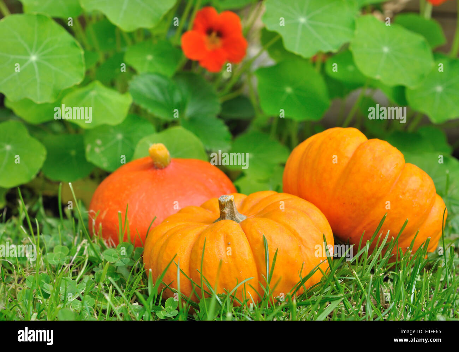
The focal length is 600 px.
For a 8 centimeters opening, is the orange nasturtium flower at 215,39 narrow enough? Yes
